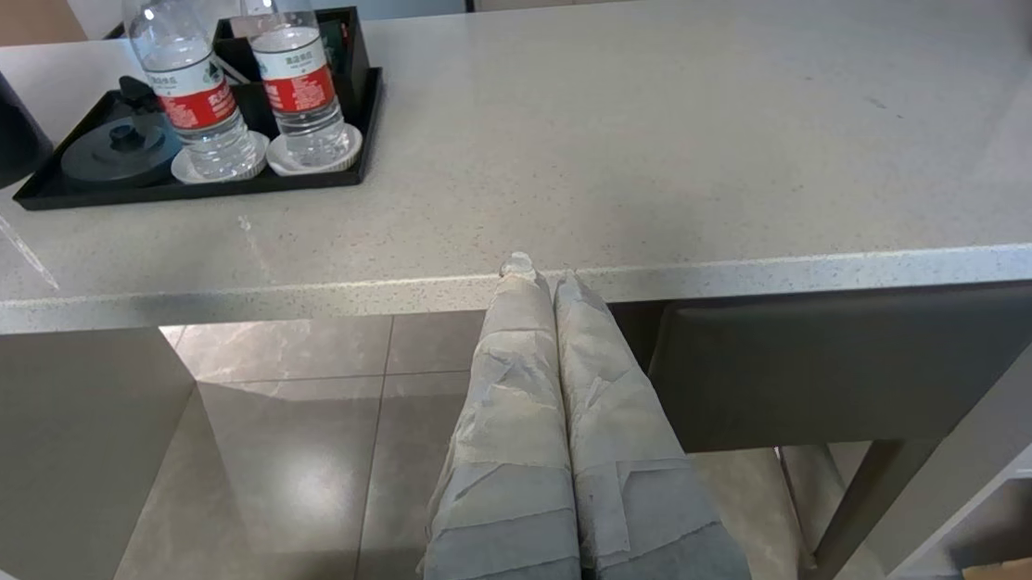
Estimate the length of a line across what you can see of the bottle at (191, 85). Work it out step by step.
True span ≈ 6.0 cm
Opposite edges: (159, 97), (222, 74)
Apparent span = √((222 - 159)² + (97 - 74)²) = 67 px
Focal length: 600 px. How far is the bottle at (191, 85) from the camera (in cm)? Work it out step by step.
Distance = focal length · true span / apparent span = 600 · 6.0 / 67 = 53.7 cm
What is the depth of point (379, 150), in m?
0.617
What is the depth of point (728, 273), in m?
0.495
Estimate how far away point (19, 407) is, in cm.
101.2
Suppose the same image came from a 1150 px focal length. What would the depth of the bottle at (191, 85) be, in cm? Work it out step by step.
Distance = focal length · true span / apparent span = 1150 · 6.0 / 67 = 103.0 cm
